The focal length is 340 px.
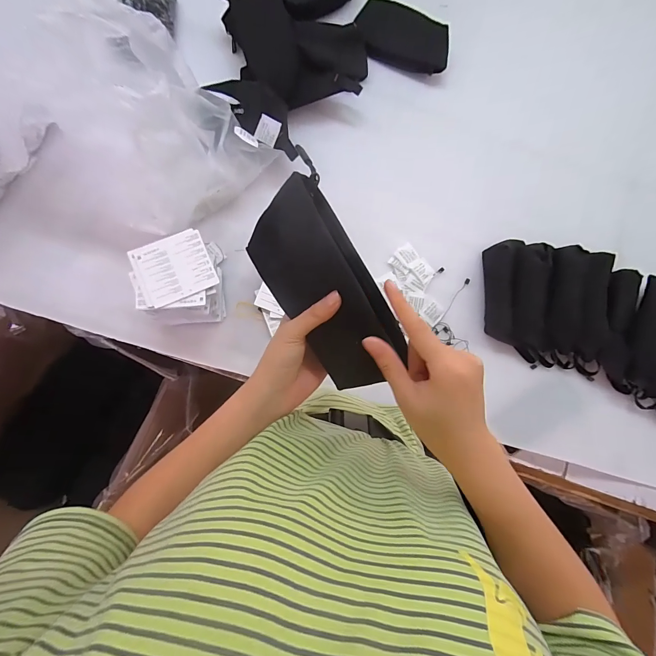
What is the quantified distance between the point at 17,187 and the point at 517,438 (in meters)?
0.981

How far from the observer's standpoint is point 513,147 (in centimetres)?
67.6

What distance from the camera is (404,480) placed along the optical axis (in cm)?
30.8

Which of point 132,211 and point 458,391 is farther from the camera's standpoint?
point 132,211

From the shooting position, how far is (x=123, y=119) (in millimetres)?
465

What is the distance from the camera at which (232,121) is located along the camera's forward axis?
1.806ft

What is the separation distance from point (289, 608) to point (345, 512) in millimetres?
75

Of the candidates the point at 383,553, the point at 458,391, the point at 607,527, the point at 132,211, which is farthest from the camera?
the point at 607,527

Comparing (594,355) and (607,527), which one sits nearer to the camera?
(594,355)

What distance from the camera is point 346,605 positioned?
180 millimetres

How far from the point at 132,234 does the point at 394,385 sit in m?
0.533

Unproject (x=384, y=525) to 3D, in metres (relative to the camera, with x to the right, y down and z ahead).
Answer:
(0.040, 0.139, 0.238)

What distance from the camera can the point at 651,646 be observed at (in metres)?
0.790

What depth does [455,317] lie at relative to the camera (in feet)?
2.040

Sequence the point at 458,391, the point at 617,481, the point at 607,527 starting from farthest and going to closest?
the point at 607,527 → the point at 617,481 → the point at 458,391

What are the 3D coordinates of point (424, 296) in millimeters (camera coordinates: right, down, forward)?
(176, -58, 616)

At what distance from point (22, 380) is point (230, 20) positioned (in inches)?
38.55

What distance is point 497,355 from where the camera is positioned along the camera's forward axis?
2.009 feet

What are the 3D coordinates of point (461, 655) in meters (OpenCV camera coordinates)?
(0.067, 0.166, 0.171)

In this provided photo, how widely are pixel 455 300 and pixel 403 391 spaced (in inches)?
16.30

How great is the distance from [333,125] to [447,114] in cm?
23.4

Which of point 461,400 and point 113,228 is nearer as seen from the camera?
point 461,400

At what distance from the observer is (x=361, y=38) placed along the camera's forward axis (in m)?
0.632
